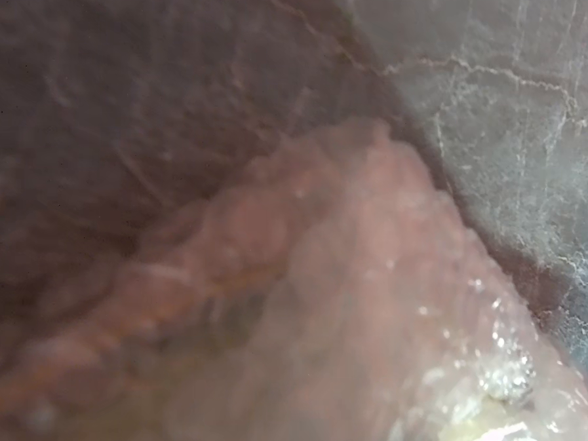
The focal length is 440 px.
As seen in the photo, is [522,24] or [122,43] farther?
[522,24]

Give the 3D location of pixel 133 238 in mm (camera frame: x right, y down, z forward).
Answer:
(-21, 2, 70)

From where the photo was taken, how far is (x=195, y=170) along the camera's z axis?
0.07 metres

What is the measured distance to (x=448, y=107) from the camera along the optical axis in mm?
93

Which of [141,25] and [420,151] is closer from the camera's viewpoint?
[141,25]

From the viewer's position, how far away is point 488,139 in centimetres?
10.2

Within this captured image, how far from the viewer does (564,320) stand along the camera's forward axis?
0.15 m

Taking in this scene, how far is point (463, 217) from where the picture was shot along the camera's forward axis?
104mm

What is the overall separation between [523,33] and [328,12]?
57mm

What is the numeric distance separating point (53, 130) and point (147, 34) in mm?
16

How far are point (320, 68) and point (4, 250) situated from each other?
0.161 feet

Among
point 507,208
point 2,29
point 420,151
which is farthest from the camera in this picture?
point 507,208

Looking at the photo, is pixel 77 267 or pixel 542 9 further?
pixel 542 9

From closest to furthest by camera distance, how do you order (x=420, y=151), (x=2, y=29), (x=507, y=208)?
(x=2, y=29), (x=420, y=151), (x=507, y=208)

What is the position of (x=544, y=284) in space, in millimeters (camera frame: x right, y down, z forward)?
(84, 20, 134)

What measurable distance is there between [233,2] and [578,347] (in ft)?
0.57

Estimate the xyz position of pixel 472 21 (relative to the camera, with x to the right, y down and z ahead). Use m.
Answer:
(0.039, -0.041, 0.091)

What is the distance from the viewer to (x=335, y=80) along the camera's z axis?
3.11 inches

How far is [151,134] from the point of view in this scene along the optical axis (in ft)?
0.22

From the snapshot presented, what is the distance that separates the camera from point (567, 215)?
13.1cm

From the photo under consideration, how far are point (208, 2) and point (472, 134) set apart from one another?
2.47 inches

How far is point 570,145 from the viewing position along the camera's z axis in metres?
0.12
